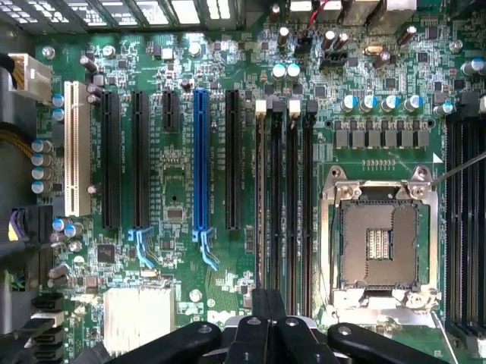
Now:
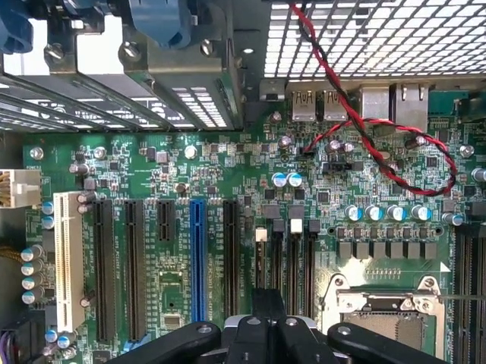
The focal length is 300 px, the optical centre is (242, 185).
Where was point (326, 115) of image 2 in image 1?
[322, 4]
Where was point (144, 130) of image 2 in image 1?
[151, 28]
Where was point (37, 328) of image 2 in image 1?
[45, 218]
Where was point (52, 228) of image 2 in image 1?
[61, 119]
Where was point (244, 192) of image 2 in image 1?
[245, 87]
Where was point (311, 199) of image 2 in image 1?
[309, 94]
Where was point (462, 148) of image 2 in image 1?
[451, 43]
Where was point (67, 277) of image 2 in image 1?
[76, 163]
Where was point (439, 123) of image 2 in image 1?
[429, 20]
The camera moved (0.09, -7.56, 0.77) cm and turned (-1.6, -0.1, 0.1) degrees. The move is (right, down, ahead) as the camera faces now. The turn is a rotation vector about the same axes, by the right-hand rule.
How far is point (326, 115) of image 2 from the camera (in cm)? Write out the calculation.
Match in image 1: (322, 4)
Lens distortion: small
Without the rotation = (322, 4) rotated by (1.6, 0.1, -0.1) degrees = (324, -8)
Parallax in y = -8 - 115 = -123 px
Pixels from centre = -8 - 185 = -193 px
Depth = (focal length * move down - pixels from centre * move ahead) / parallax = (300 * (-7.56) - (-193) * 0.77) / (-123) = (-2268 - (-148.61)) / (-123) = -2119.39 / (-123) = 17.2 cm
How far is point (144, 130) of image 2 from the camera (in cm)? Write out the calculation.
Match in image 1: (151, 28)
Lens distortion: small
Without the rotation = (151, 28) rotated by (1.6, 0.1, -0.1) degrees = (150, 17)
Parallax in y = 17 - 130 = -113 px
Pixels from centre = 17 - 185 = -168 px
Depth = (focal length * move down - pixels from centre * move ahead) / parallax = (300 * (-7.56) - (-168) * 0.77) / (-113) = (-2268 - (-129.36)) / (-113) = -2138.64 / (-113) = 18.9 cm
